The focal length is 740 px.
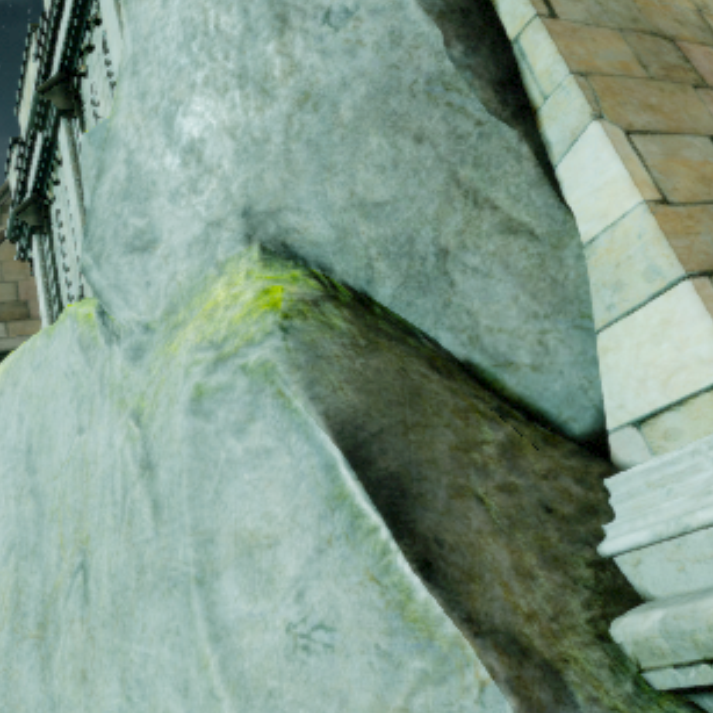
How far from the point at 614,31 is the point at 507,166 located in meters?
0.95

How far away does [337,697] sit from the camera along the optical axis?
2225 millimetres

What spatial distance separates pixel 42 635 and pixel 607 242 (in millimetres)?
3003

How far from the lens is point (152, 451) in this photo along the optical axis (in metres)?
3.08

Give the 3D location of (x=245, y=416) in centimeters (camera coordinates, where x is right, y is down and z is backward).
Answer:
(-37, 18, -263)

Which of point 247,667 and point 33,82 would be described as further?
point 33,82

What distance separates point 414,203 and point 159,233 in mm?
1344

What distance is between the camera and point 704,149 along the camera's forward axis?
288cm

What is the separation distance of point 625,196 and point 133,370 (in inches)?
85.9

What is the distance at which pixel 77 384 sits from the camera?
12.7 ft

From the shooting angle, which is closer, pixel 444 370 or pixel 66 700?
pixel 444 370

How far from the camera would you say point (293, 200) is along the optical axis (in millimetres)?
3190

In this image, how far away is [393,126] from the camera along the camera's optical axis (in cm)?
299

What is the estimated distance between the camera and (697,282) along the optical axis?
7.83ft

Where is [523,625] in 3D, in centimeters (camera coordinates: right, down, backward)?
(46, 71, -216)

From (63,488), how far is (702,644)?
2.91m

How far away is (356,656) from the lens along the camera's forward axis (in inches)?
87.5

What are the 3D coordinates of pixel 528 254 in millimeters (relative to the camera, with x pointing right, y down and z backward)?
(671, -403, -2822)

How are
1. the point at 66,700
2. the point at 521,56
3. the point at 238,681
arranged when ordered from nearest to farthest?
the point at 238,681
the point at 521,56
the point at 66,700

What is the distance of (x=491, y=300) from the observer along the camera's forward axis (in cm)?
288

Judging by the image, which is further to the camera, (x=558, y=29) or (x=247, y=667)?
(x=558, y=29)

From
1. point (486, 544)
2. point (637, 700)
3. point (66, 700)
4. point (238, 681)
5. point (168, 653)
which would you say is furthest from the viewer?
point (66, 700)

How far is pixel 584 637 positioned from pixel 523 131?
180 cm
